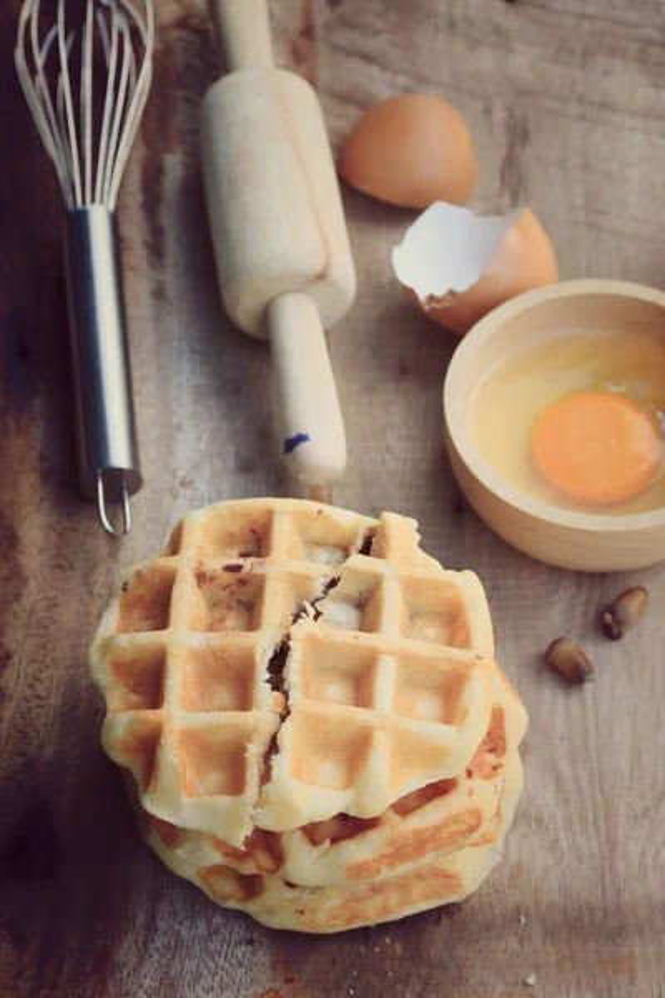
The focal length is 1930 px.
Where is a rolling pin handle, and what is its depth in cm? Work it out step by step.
Pixel: (306, 395)
Edges: (290, 291), (323, 494)
Size in pixels = sqrt((323 - 290)^2 + (494 - 291)^2) = 206 px
Actual size: about 5.9 cm
Distance = focal length * actual size / size in pixels = 1930 * 5.9 / 206 = 55.3 cm
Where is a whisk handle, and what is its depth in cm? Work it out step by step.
Pixel: (102, 358)
Edges: (88, 208), (112, 531)
Size in pixels = sqrt((112 - 88)^2 + (531 - 208)^2) = 324 px
Actual size: about 9.5 cm
Distance = focal length * actual size / size in pixels = 1930 * 9.5 / 324 = 56.6 cm
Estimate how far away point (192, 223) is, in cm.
62.0
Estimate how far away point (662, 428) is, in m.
0.565
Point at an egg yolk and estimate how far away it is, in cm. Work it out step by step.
Pixel: (597, 448)
Edges: (534, 433), (659, 461)
Size in pixels = sqrt((659 - 534)^2 + (461 - 433)^2) = 128 px
Actual size: about 3.7 cm
Distance = focal length * actual size / size in pixels = 1930 * 3.7 / 128 = 55.8 cm
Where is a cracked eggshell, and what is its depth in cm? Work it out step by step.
Pixel: (471, 261)
Edges: (394, 271), (552, 250)
Size in pixels = sqrt((552 - 394)^2 + (271 - 250)^2) = 159 px
Actual size: about 4.8 cm
Distance = focal length * actual size / size in pixels = 1930 * 4.8 / 159 = 58.3 cm
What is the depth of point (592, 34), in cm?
64.0
